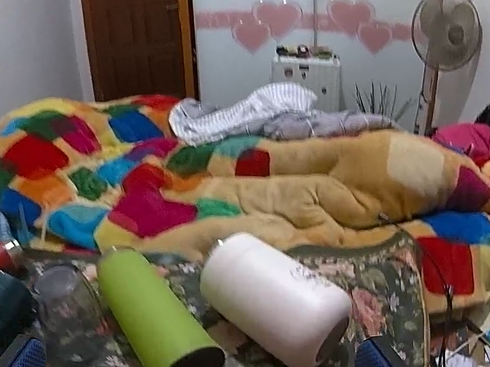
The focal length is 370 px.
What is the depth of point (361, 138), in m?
0.670
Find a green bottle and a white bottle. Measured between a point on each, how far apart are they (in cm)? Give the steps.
Green bottle: pixel (158, 320), depth ≈ 31.2 cm
White bottle: pixel (274, 299), depth ≈ 30.0 cm
Gap in the image plane ≈ 10.0 cm
Depth gap = 31.2 - 30.0 = 1.2 cm
Straight-line distance = √(gap in the image plane² + depth gap²) = √(10.0² + 1.2²) = 10.1 cm
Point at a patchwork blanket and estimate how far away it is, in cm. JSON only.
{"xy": [209, 183], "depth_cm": 79.0}
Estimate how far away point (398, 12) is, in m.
1.607
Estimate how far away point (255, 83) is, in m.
2.046
